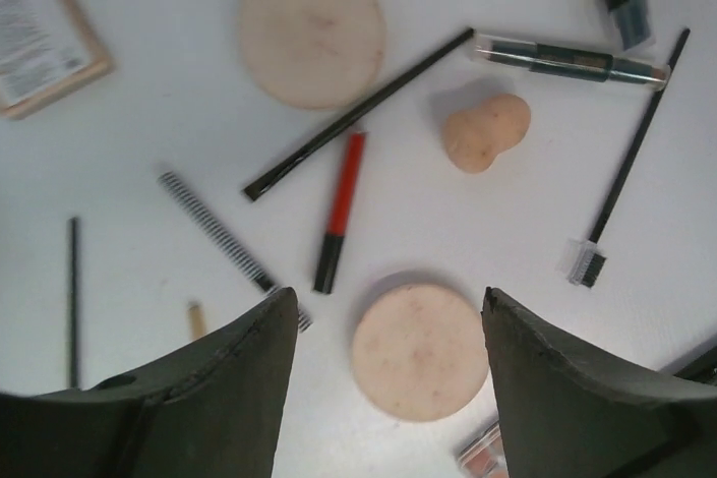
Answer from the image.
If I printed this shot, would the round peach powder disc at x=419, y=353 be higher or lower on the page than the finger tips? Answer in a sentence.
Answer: The round peach powder disc at x=419, y=353 is lower in the shot.
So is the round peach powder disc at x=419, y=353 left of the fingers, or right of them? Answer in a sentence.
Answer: That's right.
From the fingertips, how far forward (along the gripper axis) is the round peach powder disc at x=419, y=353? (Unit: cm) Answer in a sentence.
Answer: I'd say 4.2 centimeters.
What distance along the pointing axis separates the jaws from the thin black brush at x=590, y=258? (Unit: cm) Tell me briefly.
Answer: 9.3 centimeters or so.
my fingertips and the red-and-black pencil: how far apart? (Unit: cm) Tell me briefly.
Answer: About 12.8 centimeters straight-line.
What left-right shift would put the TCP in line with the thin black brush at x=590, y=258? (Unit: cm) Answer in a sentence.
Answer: That's 13.0 centimeters right.
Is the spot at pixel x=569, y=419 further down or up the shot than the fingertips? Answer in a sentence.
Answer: The spot at pixel x=569, y=419 is further down in the shot.
